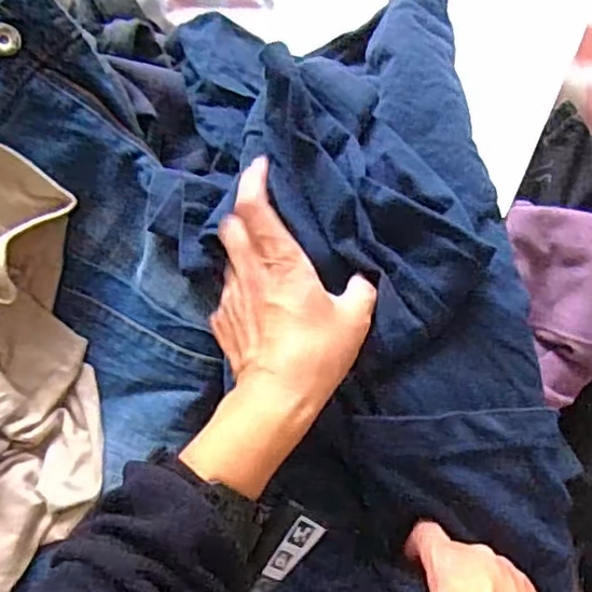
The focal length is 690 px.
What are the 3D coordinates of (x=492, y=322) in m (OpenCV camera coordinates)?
(0.117, 0.016, 0.404)

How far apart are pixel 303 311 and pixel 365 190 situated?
88 mm

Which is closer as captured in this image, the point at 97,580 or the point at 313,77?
the point at 97,580

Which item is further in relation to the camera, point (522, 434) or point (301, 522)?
point (522, 434)

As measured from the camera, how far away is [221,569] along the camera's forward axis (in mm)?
313

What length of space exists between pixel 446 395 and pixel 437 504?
7.0 cm

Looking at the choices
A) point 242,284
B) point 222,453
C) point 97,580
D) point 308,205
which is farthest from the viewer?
point 308,205

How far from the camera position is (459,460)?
1.343 ft

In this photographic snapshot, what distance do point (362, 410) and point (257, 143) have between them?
18.7cm

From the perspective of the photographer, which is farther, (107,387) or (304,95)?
(107,387)

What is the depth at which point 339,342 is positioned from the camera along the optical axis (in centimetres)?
36.4

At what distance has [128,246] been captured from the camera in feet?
1.641

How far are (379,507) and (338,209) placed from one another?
184 millimetres

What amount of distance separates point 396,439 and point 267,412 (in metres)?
0.106

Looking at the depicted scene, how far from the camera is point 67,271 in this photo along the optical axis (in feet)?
1.650

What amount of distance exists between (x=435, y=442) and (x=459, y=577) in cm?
7.7

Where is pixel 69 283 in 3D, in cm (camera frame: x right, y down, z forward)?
(-15.7, -0.8, 50.5)

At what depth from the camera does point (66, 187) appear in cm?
48.3

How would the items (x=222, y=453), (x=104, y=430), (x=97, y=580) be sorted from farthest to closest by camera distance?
1. (x=104, y=430)
2. (x=222, y=453)
3. (x=97, y=580)

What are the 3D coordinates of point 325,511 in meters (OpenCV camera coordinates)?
(0.019, 0.134, 0.423)

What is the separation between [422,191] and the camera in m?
0.415

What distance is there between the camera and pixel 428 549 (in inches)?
15.39

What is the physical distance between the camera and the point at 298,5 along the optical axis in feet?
1.901
